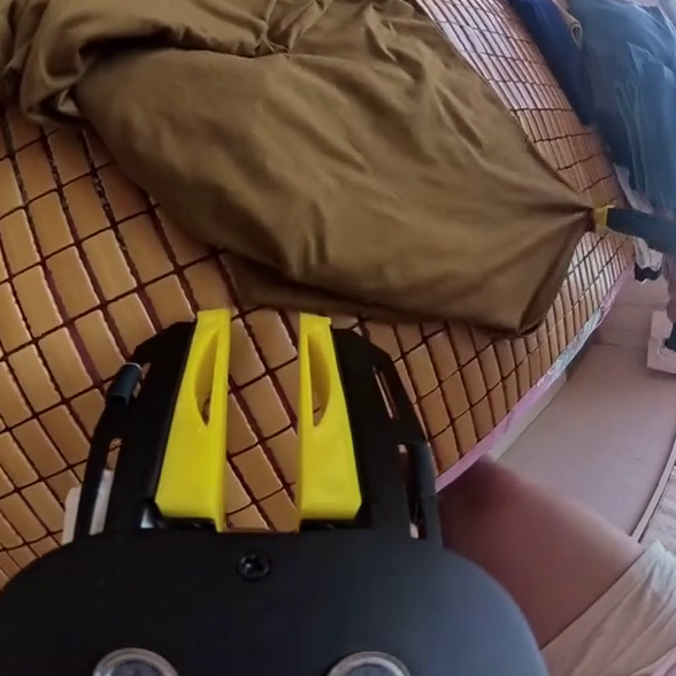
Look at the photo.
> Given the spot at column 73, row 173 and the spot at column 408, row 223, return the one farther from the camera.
I think the spot at column 408, row 223.
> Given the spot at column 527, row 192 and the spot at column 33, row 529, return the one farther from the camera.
I think the spot at column 527, row 192.
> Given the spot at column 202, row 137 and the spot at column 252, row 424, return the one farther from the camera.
I think the spot at column 252, row 424.
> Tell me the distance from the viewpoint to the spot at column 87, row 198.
Roughly 12.8cm from the viewpoint.
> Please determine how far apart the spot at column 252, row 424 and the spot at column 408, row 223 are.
approx 16.1cm
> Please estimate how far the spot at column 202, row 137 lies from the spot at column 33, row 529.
About 26.1cm apart.
